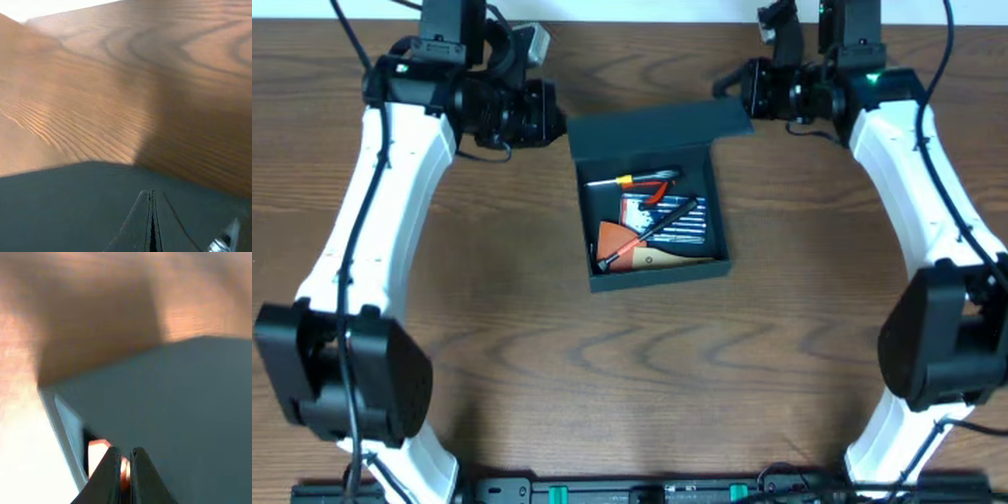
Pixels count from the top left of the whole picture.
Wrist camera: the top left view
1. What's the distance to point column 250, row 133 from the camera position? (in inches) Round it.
10
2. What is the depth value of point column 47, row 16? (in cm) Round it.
72
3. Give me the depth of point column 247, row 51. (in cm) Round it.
27
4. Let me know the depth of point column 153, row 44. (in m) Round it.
0.39
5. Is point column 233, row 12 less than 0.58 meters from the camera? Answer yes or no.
yes
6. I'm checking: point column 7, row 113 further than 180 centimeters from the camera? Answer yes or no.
no
